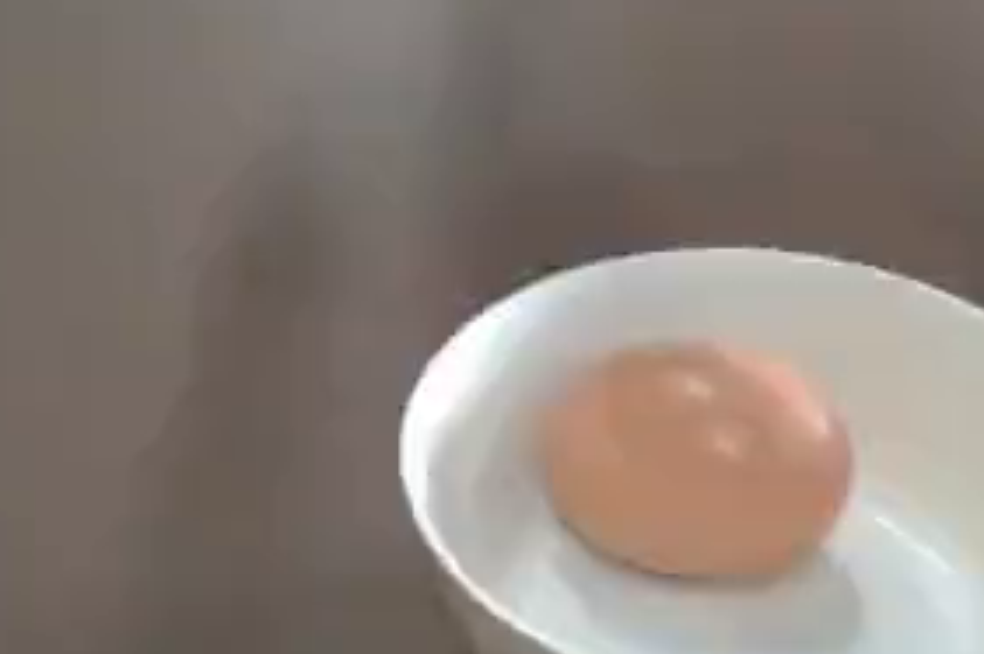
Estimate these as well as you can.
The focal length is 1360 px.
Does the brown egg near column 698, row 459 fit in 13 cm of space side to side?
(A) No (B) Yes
B
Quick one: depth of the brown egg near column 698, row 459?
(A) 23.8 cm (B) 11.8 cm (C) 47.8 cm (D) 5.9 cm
A
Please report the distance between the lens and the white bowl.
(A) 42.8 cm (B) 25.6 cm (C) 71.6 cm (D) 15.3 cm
B
